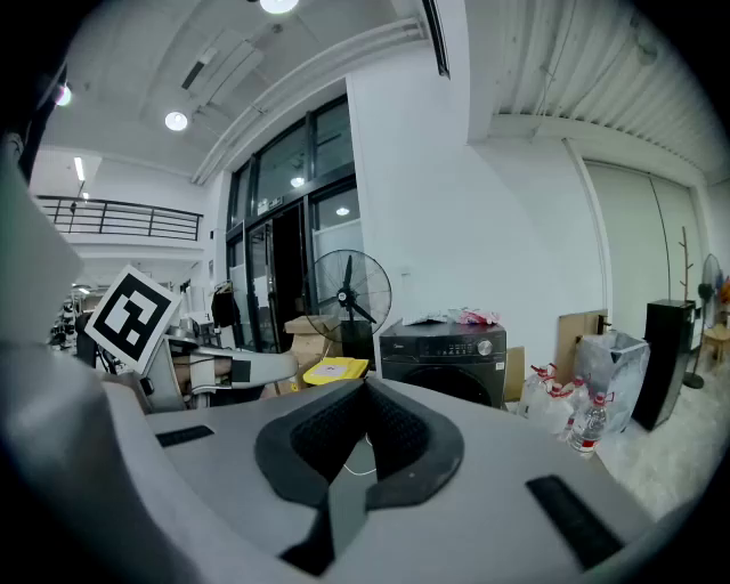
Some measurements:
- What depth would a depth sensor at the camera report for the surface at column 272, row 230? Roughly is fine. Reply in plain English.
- Depth: 8ft.
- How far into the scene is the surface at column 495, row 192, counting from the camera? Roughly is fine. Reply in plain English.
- 4ft from the camera.
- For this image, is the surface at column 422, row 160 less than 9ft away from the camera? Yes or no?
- Yes
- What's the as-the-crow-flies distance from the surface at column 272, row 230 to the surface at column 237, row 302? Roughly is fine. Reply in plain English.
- Straight line: 6ft.
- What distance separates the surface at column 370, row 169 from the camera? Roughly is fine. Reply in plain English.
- The depth is 5ft.
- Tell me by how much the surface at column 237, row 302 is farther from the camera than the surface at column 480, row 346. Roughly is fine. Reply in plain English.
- That's about 8ft.
